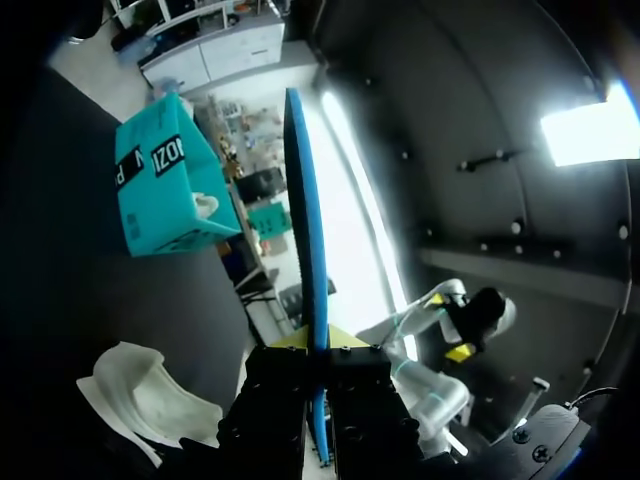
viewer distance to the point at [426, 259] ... 3.04 m.
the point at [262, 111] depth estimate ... 3.01 m.
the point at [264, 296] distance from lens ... 2.95 m.
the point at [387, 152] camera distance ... 3.06 m.
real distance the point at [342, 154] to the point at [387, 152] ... 0.76 m.
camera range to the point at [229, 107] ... 2.72 m.
